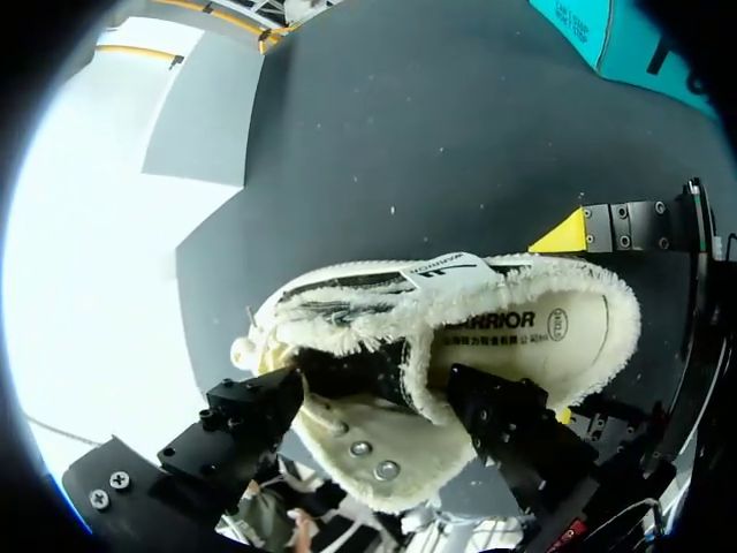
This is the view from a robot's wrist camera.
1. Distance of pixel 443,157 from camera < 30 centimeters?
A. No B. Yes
B
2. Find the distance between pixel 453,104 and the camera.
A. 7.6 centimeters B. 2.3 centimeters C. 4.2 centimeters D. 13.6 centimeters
D
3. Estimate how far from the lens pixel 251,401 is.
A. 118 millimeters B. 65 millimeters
B
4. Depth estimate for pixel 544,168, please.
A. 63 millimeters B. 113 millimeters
B
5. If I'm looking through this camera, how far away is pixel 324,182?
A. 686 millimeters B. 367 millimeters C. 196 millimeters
C
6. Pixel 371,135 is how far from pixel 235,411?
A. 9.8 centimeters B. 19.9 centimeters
B
